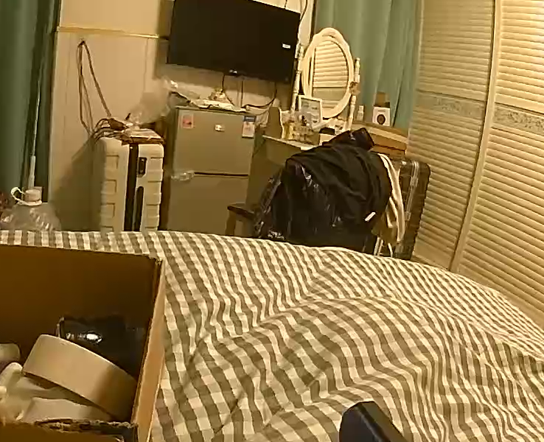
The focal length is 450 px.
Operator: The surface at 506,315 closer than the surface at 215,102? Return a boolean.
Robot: True
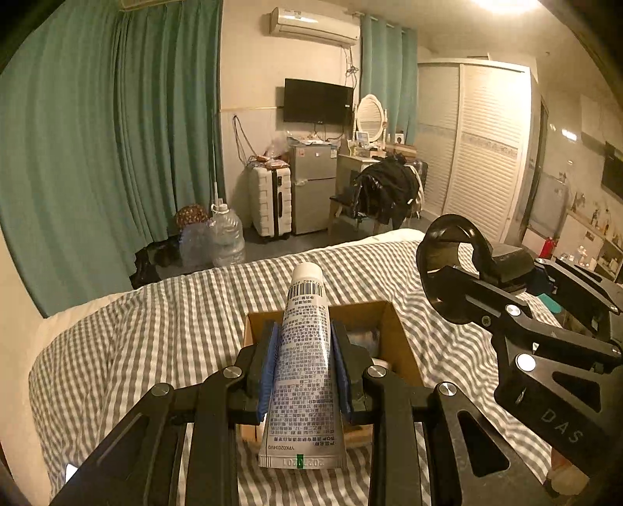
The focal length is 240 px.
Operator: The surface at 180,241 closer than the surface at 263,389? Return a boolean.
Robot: False
